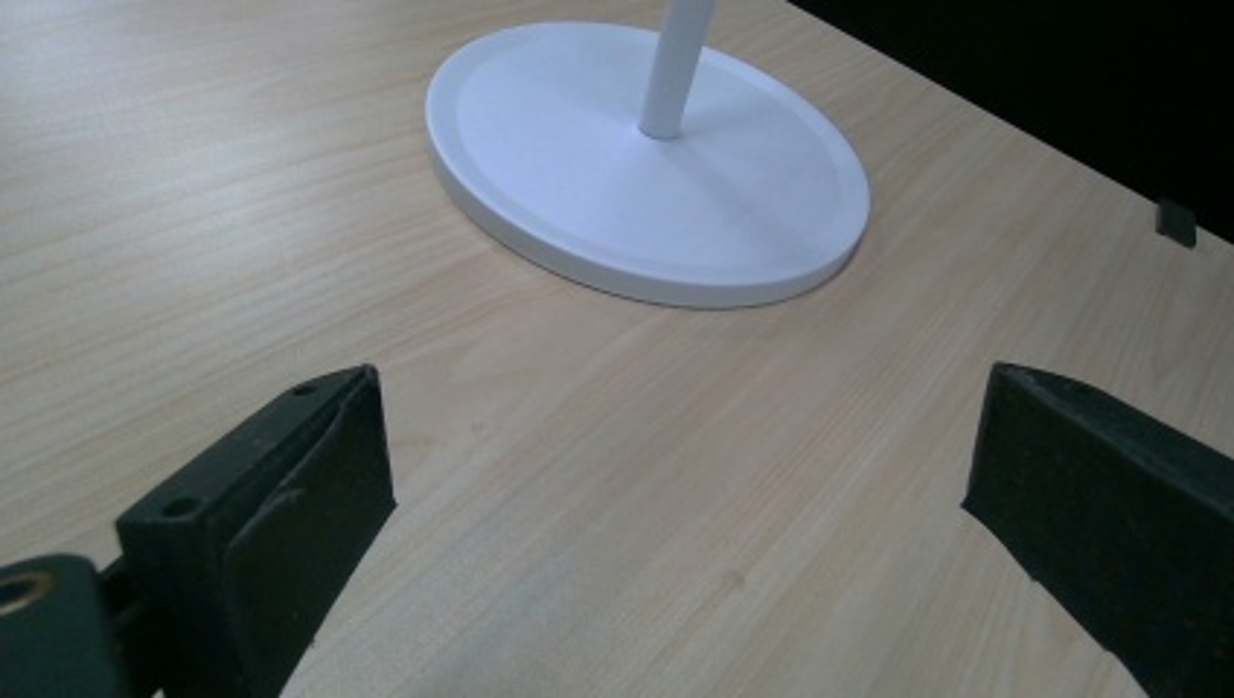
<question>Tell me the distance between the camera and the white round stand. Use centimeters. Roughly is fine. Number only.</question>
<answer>27</answer>
